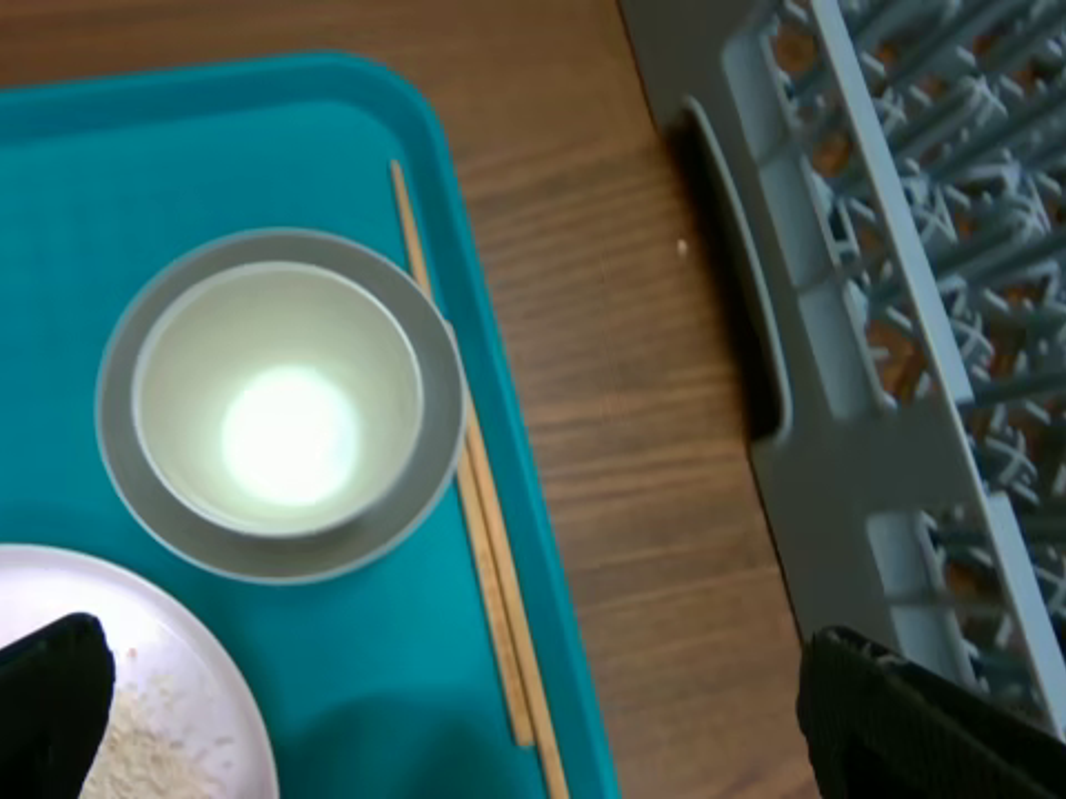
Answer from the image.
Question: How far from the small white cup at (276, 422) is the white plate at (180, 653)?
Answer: 89 millimetres

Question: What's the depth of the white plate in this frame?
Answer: 254 millimetres

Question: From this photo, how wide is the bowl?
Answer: 118 millimetres

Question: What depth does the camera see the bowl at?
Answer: 240 millimetres

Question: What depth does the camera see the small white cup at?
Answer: 275 millimetres

